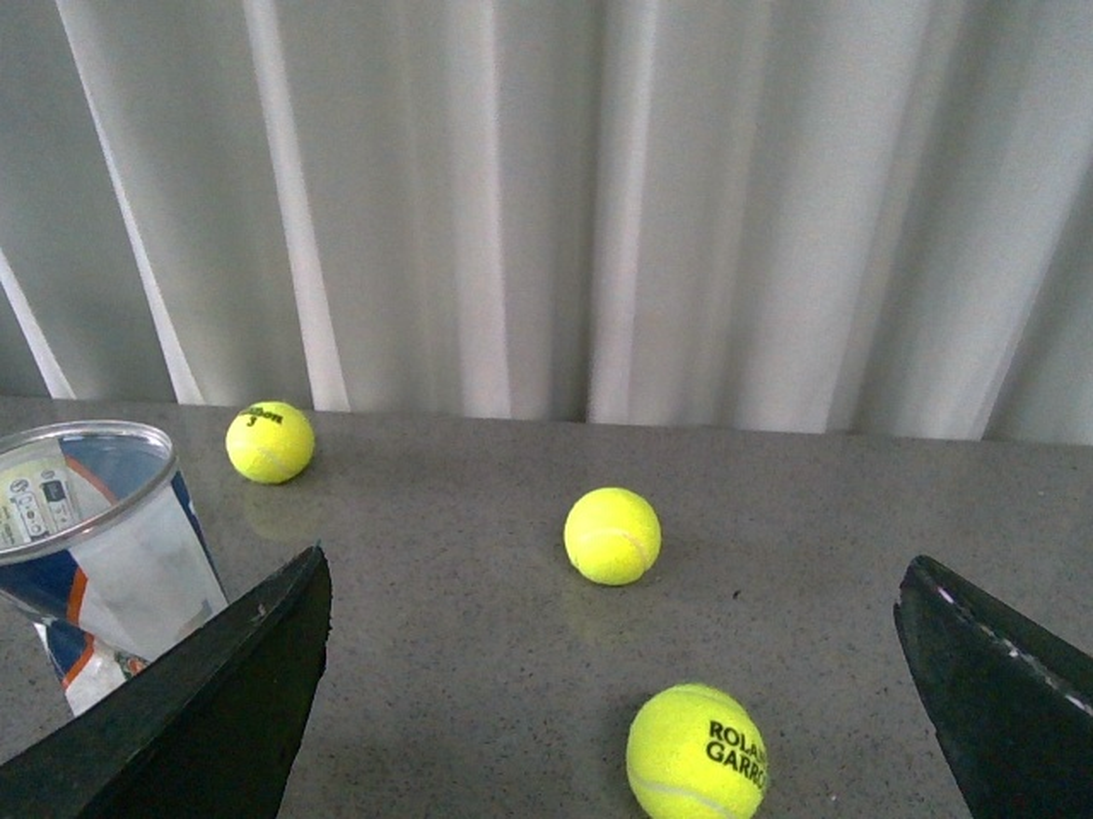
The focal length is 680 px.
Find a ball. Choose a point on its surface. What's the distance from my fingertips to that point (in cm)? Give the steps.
Where the fingertips would meet: pixel (600, 570), depth: about 10.0 cm
Ball: pixel (695, 751), depth: about 30.6 cm
Ahead = object depth - fingertip depth = 30.6 - 10.0 = 20.6 cm
Right of the fingertips: about 5.9 cm
Down from the fingertips: about 12.9 cm
Distance = sqrt(ahead^2 + right^2 + down^2) = sqrt(20.6^2 + 5.9^2 + 12.9^2) = 25.0 cm
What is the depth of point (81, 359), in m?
0.681
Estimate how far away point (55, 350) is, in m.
0.664
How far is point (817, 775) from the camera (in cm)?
36.4
